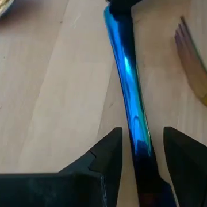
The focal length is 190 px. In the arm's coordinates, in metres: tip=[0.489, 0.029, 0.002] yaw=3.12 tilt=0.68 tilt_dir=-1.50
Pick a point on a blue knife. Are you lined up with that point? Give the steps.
Blue knife: at (129, 86)
Spot straight below the gripper: (144, 137)
Gap right in the image ≈ -0.009 m
Gap up in the image ≈ 0.031 m
Image right, in the arm's axes = (cos(yaw), sin(yaw)) = (cos(3.12), sin(3.12)) = (-1.000, 0.022)
Image up, in the arm's axes = (-sin(yaw), cos(yaw)) = (-0.022, -1.000)
Move = gap right × image right + gap up × image up = -0.009 × (-1.000, 0.022) + 0.031 × (-0.022, -1.000) = (0.008, -0.031) m
Goal = tip + move = (0.489, 0.029) + (0.008, -0.031) = (0.497, -0.002) m
Distance to move = √(0.008² + (-0.031)²) = 0.032 m
Lined up (within 0.02 m)? 0.032 ≥ 0.02, so no
